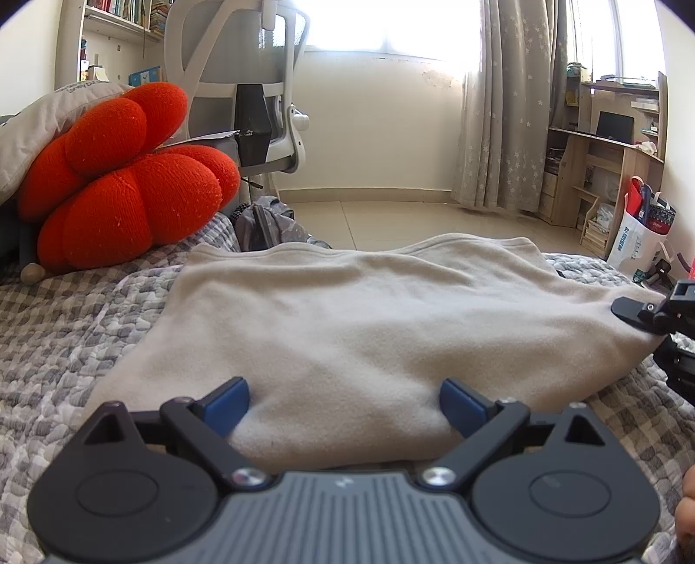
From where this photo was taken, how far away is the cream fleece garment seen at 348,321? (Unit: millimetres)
189 millimetres

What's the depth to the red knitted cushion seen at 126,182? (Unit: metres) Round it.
0.32 metres

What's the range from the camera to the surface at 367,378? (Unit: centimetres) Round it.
15 centimetres

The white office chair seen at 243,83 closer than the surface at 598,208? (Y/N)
Y

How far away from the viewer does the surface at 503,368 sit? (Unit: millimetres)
145 millimetres

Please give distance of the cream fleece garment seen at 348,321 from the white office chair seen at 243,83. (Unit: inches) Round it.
36 inches

